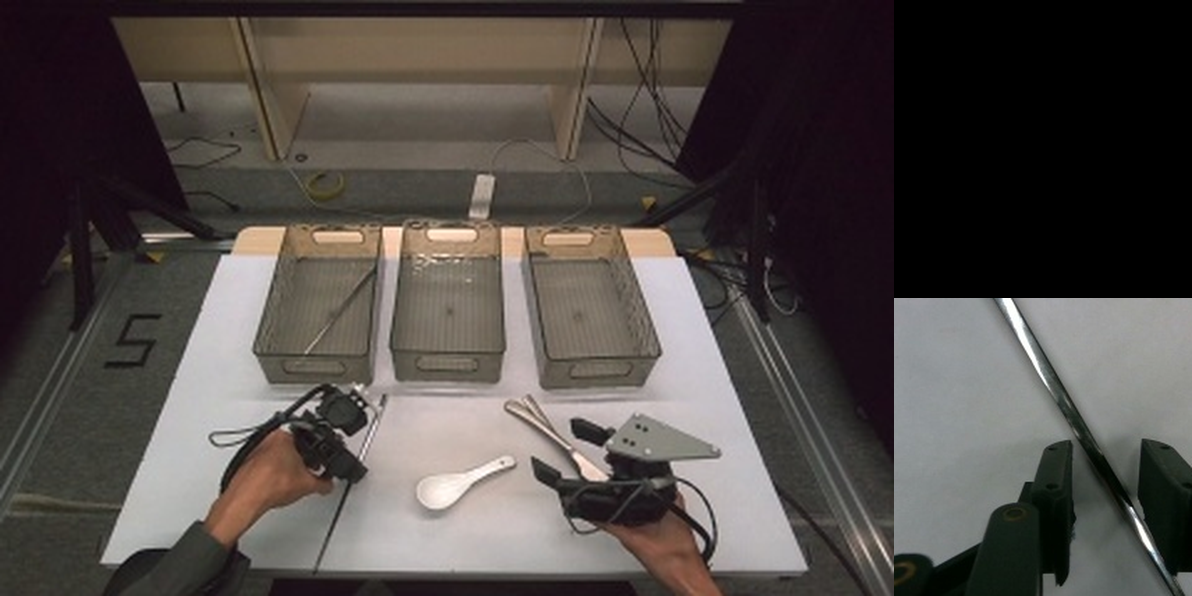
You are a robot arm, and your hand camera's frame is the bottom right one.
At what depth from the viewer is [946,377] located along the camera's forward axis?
0.109 m

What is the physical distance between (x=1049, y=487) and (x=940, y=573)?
0.028 metres

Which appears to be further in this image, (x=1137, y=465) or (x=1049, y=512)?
(x=1137, y=465)

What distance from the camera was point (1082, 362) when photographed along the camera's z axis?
106mm

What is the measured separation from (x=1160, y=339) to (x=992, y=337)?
59mm

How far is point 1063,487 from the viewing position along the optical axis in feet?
0.231

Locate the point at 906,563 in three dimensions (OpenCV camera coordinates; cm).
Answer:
(-2.6, 2.2, 6.1)

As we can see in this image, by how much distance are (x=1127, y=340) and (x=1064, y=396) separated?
0.030 meters

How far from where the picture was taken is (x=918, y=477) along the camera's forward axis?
0.113 metres

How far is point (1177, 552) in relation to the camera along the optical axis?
0.071m

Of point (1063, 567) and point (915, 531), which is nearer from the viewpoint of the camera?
point (1063, 567)

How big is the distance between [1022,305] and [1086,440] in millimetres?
52

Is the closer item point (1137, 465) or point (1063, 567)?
point (1063, 567)

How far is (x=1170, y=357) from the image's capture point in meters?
0.104

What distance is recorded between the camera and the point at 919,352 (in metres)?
0.109

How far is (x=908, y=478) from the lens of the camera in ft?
0.372

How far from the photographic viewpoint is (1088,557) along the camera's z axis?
4.45 inches

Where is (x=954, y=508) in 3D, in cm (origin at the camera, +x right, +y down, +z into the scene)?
(-3.1, 2.2, 11.4)

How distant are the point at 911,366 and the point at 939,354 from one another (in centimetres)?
1.0

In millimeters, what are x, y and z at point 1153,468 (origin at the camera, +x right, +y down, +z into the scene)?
(31, 6, 81)
